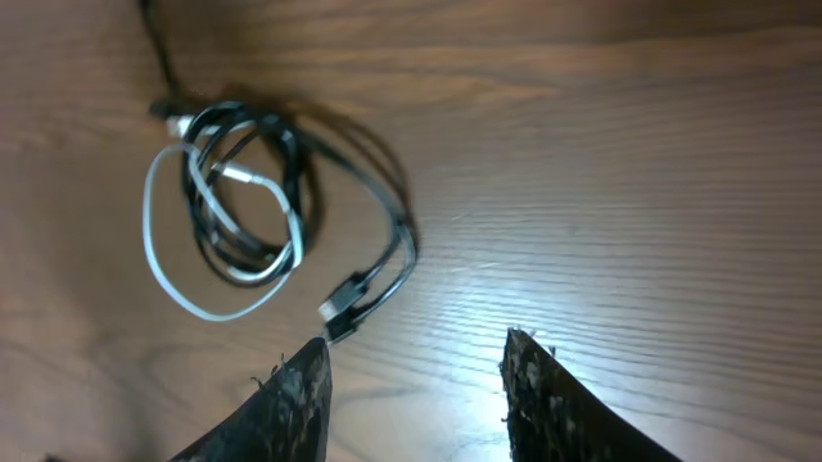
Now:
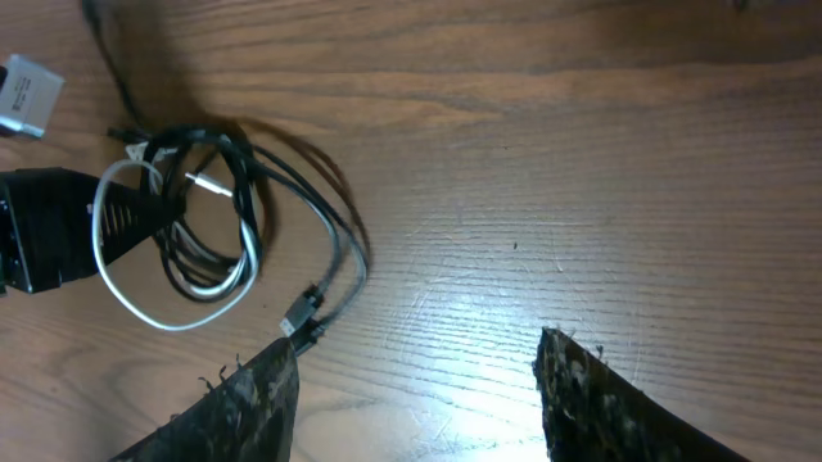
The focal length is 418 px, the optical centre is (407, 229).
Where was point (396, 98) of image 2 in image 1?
[445, 74]
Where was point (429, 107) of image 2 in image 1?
[481, 83]
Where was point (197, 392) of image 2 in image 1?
[233, 380]
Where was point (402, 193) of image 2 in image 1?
[450, 174]
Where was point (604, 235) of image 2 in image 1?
[670, 218]
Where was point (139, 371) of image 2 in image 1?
[172, 356]
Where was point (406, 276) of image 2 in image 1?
[452, 261]
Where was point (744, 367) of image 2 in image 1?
out of view
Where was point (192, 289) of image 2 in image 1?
[232, 274]
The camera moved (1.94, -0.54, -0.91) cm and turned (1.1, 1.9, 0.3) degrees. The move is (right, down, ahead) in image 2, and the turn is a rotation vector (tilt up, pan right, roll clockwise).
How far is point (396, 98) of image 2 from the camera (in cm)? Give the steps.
Match in image 1: (445, 74)
Lens distortion: small
Corrected for the turn = (445, 74) rotated by (-1.1, -1.9, -0.3) degrees = (430, 83)
Shift in x = 430 - 396 = 34 px
Pixels from centre = 430 - 407 = 23 px
Depth = (focal length * move right - pixels from centre * move ahead) / shift = (418 * 1.94 - 23 * (-0.91)) / 34 = (810.92 - (-20.93)) / 34 = 831.85 / 34 = 24.5 cm
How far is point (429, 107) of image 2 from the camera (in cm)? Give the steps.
Match in image 1: (481, 83)
Lens distortion: small
Corrected for the turn = (481, 83) rotated by (-1.1, -1.9, -0.3) degrees = (466, 92)
Shift in x = 466 - 429 = 37 px
Pixels from centre = 466 - 407 = 59 px
Depth = (focal length * move right - pixels from centre * move ahead) / shift = (418 * 1.94 - 59 * (-0.91)) / 37 = (810.92 - (-53.69)) / 37 = 864.61 / 37 = 23.4 cm
